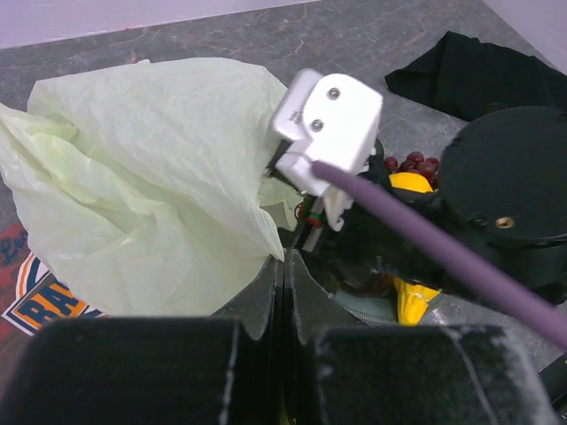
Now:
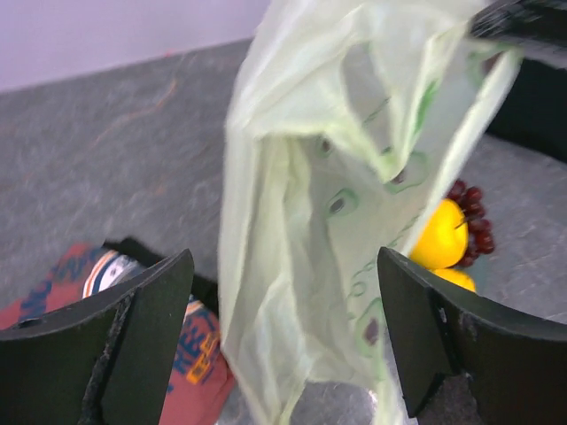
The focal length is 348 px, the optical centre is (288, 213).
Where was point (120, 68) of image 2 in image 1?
[73, 40]
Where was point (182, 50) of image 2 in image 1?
[143, 25]
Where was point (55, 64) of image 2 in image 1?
out of view
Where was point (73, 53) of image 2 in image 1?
[17, 19]
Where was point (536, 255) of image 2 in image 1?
hidden
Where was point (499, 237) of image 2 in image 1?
hidden
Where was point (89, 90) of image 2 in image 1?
[36, 62]
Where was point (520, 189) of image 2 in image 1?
hidden
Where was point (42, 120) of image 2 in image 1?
out of view
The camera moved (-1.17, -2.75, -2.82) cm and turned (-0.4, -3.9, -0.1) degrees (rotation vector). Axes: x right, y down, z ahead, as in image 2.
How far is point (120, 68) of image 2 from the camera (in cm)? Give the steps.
In image 1: (73, 40)
Lens distortion: small
Corrected for the turn = (73, 40) rotated by (0.4, 3.9, 0.1) degrees = (104, 43)
Shift in y = 43 - 68 = -25 px
Pixels from centre = 43 - 213 = -170 px
Depth = (focal length · move down - pixels from centre · move ahead) / shift = (348 · (-2.75) - (-170) · (-2.82)) / (-25) = (-957 - 479.4) / (-25) = -1436.4 / (-25) = 57.5 cm
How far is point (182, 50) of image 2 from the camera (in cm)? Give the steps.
In image 1: (143, 25)
Lens distortion: small
Corrected for the turn = (143, 25) rotated by (0.4, 3.9, 0.1) degrees = (170, 26)
Shift in y = 26 - 50 = -24 px
Pixels from centre = 26 - 213 = -187 px
Depth = (focal length · move down - pixels from centre · move ahead) / shift = (348 · (-2.75) - (-187) · (-2.82)) / (-24) = (-957 - 527.34) / (-24) = -1484.34 / (-24) = 61.8 cm
